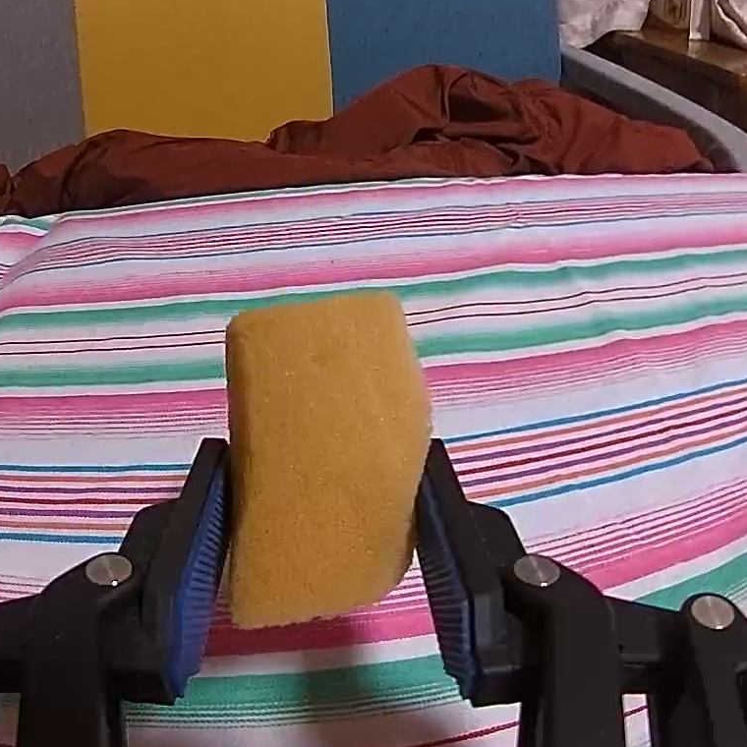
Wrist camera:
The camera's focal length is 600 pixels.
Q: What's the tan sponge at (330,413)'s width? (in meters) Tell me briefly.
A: The real-world width of the tan sponge at (330,413) is close to 0.032 meters.
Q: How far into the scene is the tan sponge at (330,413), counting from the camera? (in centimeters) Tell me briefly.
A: From where the picture was taken, the tan sponge at (330,413) is about 9.8 centimeters away.
